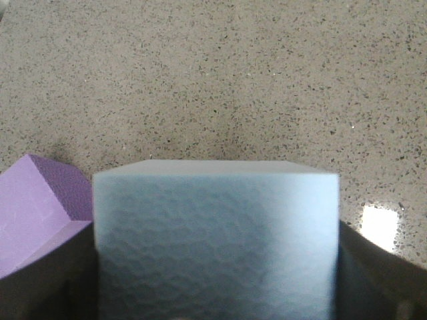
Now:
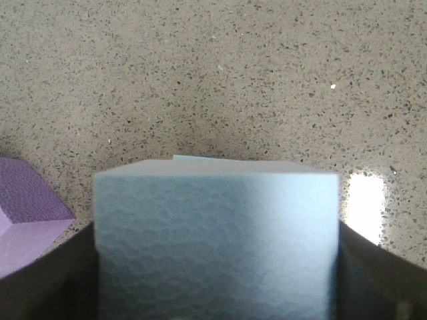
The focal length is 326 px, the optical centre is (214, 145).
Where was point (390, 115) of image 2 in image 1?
[402, 157]
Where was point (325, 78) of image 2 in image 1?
[345, 119]
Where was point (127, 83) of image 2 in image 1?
[170, 107]
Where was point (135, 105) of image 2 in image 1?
[175, 127]
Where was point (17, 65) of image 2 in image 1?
[76, 83]
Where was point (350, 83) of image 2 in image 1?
[368, 125]
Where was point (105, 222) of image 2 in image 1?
moved
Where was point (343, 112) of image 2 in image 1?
[360, 150]
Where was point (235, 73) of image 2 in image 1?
[266, 107]
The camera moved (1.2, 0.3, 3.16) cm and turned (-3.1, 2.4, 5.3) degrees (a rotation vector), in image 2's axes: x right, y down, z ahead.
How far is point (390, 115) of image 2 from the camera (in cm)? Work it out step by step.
Match in image 1: (402, 157)
Lens distortion: small
Without the rotation = (402, 157) rotated by (3.1, -2.4, -5.3) degrees = (384, 123)
Disparity in y = 123 - 115 = 8 px, too small to triangulate
Estimated depth ≈ 21.1 cm
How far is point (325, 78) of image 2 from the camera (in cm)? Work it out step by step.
Match in image 1: (345, 119)
Lens distortion: small
Without the rotation = (345, 119) rotated by (3.1, -2.4, -5.3) degrees = (327, 90)
Disparity in y = 90 - 78 = 12 px
Pixels from centre = 90 - 145 = -55 px
Depth = (focal length * move down - pixels from centre * move ahead) / disparity = (326 * 0.3 - (-55) * 3.16) / 12 = (97.8 - (-173.8)) / 12 = 271.6 / 12 = 22.6 cm
